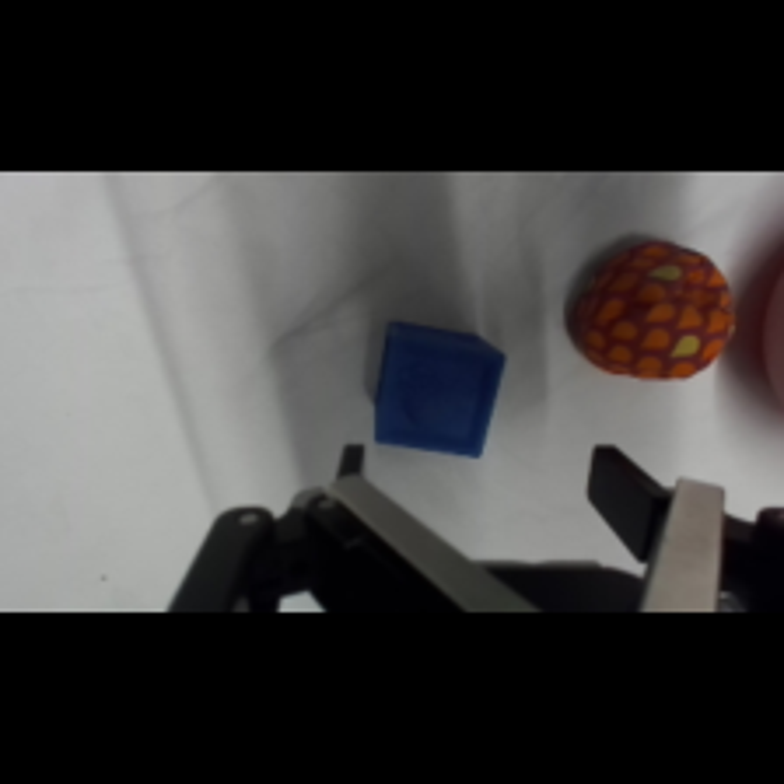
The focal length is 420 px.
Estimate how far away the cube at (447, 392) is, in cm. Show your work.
Physical size ≈ 5.7 cm
Edge pixels: (381, 381), (495, 400)
Size in the image = √((495 - 381)² + (400 - 381)²) = 116 px
Depth = focal length × physical size / size in the image = 420 × 5.7 / 116 = 20.6 cm
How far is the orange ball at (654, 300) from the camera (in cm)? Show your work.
Physical size ≈ 6.9 cm
Edge pixels: (654, 243), (654, 376)
Size in the image = 376 - 243 = 133 px
Depth = focal length × physical size / size in the image = 420 × 6.9 / 133 = 21.8 cm
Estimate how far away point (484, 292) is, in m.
0.24
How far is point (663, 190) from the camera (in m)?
0.23
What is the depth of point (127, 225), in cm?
22.9
